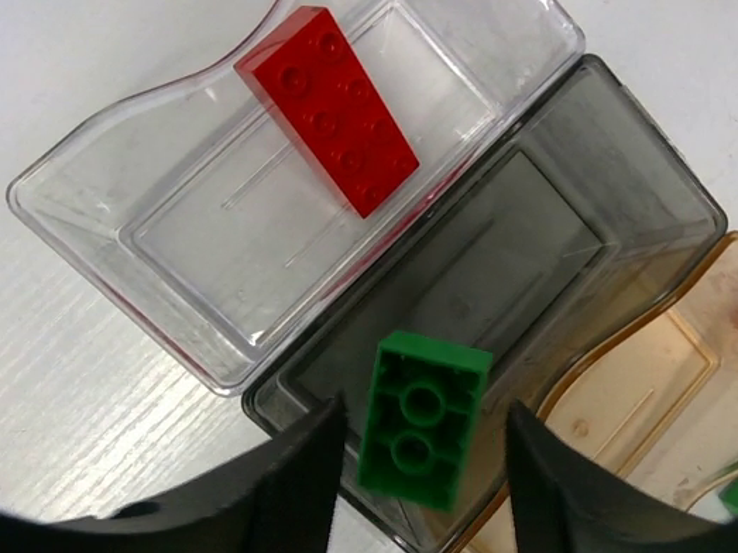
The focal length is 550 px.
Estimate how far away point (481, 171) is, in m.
0.237
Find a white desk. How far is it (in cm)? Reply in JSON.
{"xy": [81, 409], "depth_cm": 20.7}
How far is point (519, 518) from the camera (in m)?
0.113
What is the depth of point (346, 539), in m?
0.233
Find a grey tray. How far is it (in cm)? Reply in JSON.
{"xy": [596, 198], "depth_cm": 24.0}
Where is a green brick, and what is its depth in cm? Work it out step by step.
Location: (419, 436)
Endpoints: (367, 407), (472, 433)
Apparent size = sqrt((472 - 367)^2 + (433 - 407)^2) = 108 px
Real size ≈ 3.1 cm
Depth = focal length * real size / apparent size = 550 * 3.1 / 108 = 15.8 cm
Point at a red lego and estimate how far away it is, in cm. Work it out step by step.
Location: (329, 105)
Endpoints: (296, 141), (372, 82)
Apparent size = sqrt((372 - 296)^2 + (141 - 82)^2) = 96 px
Real size ≈ 3.2 cm
Depth = focal length * real size / apparent size = 550 * 3.2 / 96 = 18.3 cm
